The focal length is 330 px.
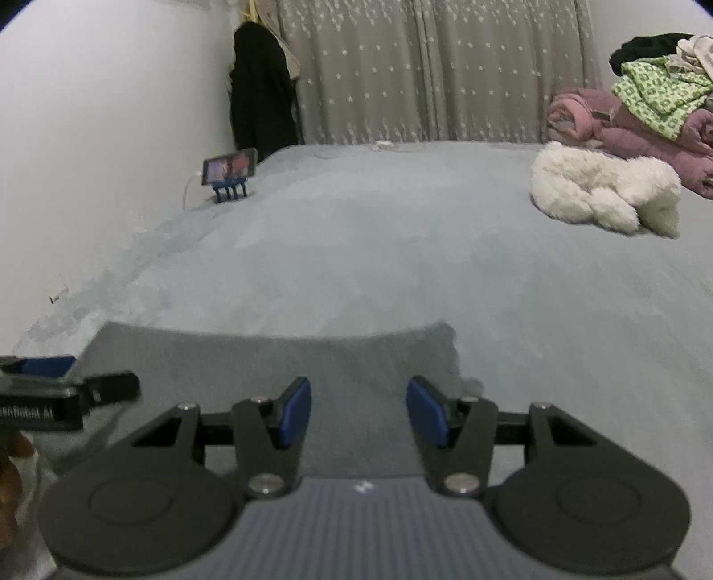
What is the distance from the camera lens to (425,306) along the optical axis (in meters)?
0.271

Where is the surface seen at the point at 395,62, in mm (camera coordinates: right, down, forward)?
(213, -1653, 1778)

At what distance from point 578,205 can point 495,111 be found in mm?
2031

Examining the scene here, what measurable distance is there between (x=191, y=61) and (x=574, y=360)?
2243 millimetres

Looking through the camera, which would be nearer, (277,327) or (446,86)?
(277,327)

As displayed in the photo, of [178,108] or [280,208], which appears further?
[178,108]

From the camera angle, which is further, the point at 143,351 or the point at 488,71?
the point at 488,71

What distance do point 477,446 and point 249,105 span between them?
2.240m

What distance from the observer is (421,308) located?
270mm

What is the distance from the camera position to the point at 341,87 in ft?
6.278

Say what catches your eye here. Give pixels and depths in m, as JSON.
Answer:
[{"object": "dark coat", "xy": [260, 89], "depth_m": 1.645}]

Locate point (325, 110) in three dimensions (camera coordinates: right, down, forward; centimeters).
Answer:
(-26.9, -138.1, 201.6)

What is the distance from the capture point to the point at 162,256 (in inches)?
17.99

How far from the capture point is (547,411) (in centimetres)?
8.3

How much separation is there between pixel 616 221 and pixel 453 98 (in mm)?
2010

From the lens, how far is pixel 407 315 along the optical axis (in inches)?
10.42

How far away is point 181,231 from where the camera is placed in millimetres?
560

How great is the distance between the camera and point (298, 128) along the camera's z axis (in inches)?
81.52
